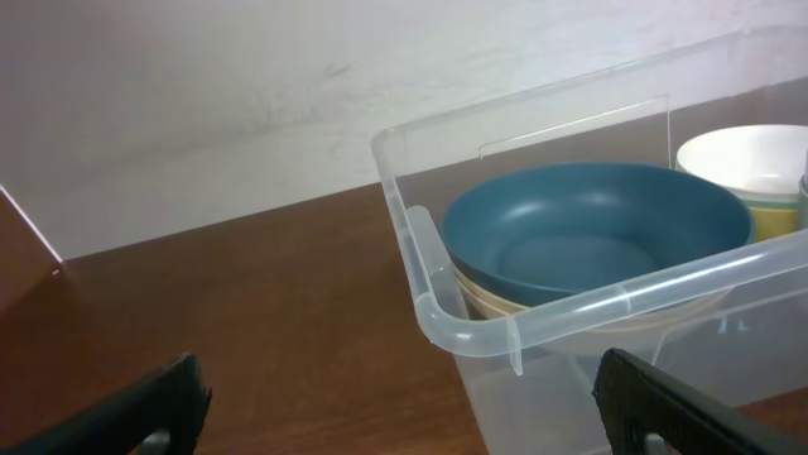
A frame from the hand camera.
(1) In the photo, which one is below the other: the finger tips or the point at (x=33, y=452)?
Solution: the point at (x=33, y=452)
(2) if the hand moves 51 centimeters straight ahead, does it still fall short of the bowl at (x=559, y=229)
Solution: no
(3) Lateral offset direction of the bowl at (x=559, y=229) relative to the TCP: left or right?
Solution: right
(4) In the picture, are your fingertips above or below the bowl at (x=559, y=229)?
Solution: below
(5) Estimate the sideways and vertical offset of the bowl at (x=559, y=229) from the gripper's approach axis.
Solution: right 13.9 centimeters, then down 9.1 centimeters
